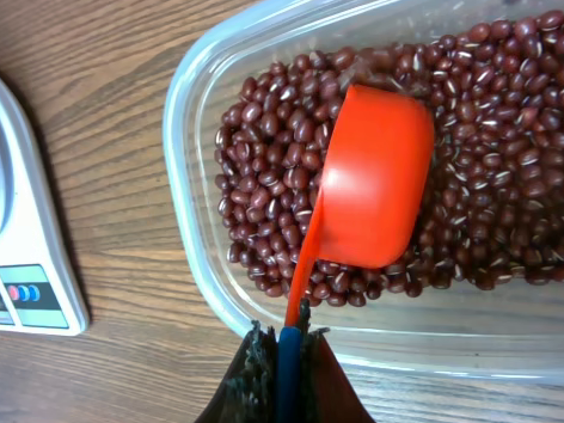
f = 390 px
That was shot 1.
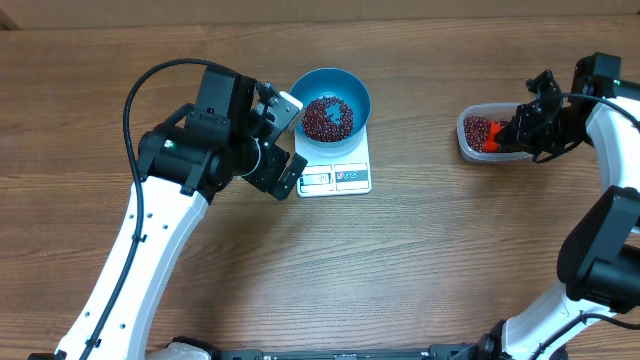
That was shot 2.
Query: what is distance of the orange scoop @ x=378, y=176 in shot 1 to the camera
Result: 11.1 cm
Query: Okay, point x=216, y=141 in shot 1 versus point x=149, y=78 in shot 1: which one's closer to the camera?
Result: point x=216, y=141 in shot 1
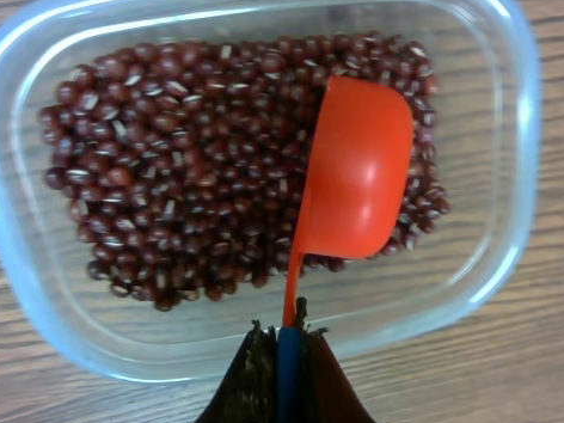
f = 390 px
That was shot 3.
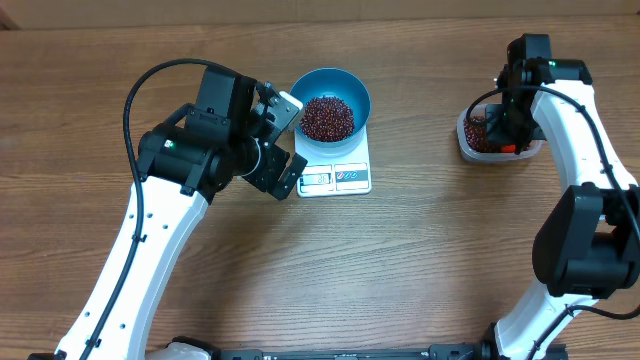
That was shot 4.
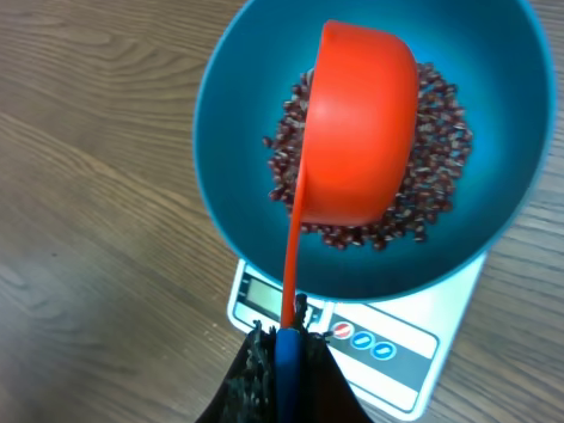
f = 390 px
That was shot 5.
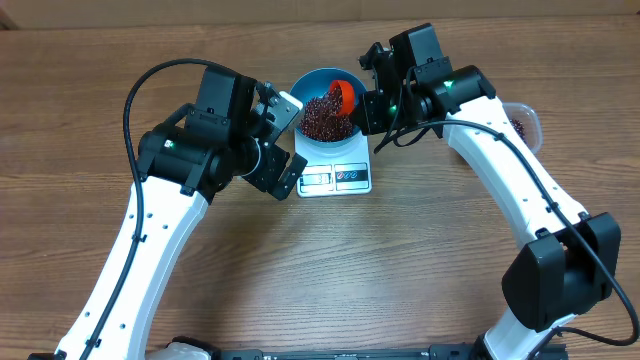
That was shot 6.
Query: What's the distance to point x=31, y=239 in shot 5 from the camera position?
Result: 43.9 cm
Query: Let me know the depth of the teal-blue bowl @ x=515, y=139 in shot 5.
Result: 16.7 cm
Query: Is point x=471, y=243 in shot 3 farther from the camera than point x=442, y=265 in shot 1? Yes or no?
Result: yes
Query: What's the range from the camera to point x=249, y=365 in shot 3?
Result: 7.1 cm
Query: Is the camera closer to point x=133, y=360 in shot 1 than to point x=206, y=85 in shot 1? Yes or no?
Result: no
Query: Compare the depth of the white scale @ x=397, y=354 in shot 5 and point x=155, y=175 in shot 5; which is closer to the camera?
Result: the white scale @ x=397, y=354 in shot 5
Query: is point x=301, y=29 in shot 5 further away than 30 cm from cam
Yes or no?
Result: no
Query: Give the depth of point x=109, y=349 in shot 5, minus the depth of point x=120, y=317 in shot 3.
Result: 18.1 cm
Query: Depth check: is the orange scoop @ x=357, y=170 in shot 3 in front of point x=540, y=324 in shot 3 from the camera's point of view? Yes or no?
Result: yes
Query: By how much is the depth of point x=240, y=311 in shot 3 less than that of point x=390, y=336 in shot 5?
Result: 3.6 cm
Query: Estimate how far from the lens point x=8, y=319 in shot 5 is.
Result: 45.0 cm
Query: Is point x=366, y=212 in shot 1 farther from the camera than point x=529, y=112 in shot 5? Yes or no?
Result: no
